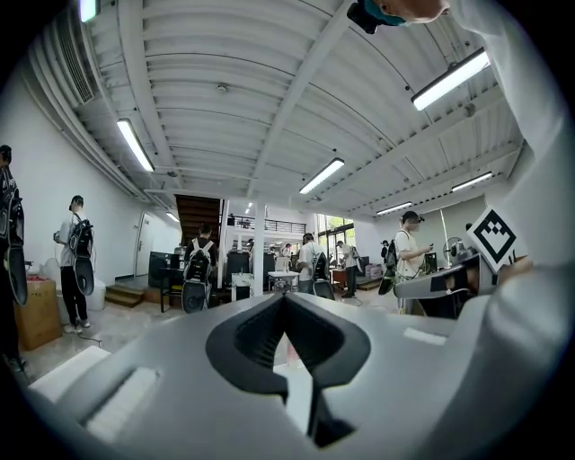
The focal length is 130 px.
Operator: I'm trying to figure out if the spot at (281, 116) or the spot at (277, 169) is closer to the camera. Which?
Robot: The spot at (281, 116)
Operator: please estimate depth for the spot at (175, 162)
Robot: Around 2.1 m
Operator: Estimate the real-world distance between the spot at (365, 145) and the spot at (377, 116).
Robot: Around 0.6 m
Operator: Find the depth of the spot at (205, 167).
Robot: Around 2.4 m
